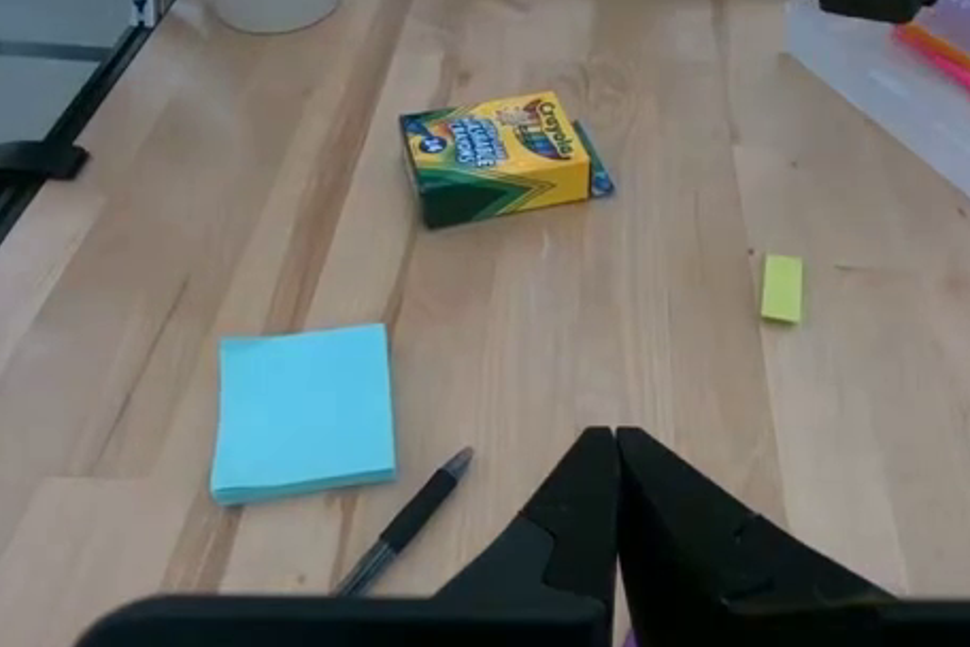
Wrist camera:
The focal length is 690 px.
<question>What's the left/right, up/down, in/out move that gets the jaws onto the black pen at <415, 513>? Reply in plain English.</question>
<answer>6 cm left, 12 cm down and 15 cm forward, relative to the hand.</answer>
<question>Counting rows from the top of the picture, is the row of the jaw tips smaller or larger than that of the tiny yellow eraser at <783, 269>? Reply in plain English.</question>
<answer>The row number is larger for the jaw tips.</answer>
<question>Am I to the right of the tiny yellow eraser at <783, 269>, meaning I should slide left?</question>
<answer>no</answer>
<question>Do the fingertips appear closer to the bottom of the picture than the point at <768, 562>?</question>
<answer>No.</answer>
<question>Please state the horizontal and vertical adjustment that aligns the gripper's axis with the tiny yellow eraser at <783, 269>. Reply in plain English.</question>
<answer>The alignment correction needed for the tiny yellow eraser at <783, 269> in the end effector's frame is 12 cm right and 4 cm down.</answer>
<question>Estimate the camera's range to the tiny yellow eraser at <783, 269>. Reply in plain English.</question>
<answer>Maybe 37 cm.</answer>
